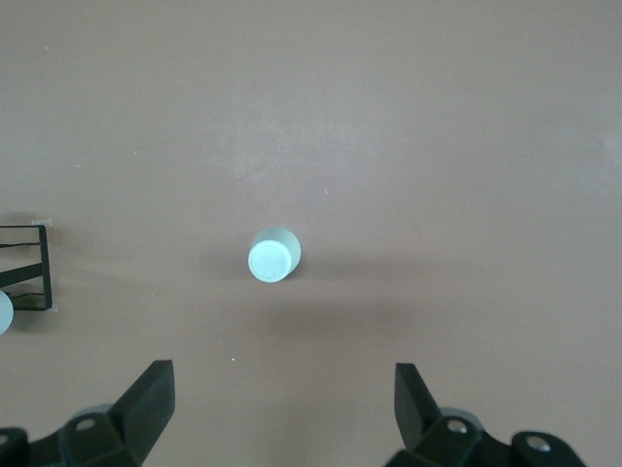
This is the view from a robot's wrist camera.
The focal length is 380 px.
<question>Find the distance between the point at (190, 271) and the camera. A rough figure will do.</question>
<answer>23in</answer>
<question>Say the depth of the point at (211, 283). A rough figure will do.</question>
<answer>23in</answer>
<question>How far into the scene is the point at (43, 65), counting from the camera? A rough figure will do.</question>
<answer>21in</answer>
